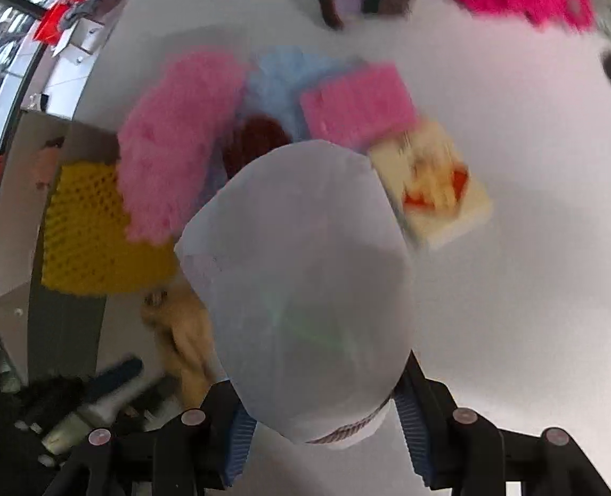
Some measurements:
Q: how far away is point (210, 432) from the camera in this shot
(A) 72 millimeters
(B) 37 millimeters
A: A
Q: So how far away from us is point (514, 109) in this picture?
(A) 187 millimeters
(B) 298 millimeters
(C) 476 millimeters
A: A
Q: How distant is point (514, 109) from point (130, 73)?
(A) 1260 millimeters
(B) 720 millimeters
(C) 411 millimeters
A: C
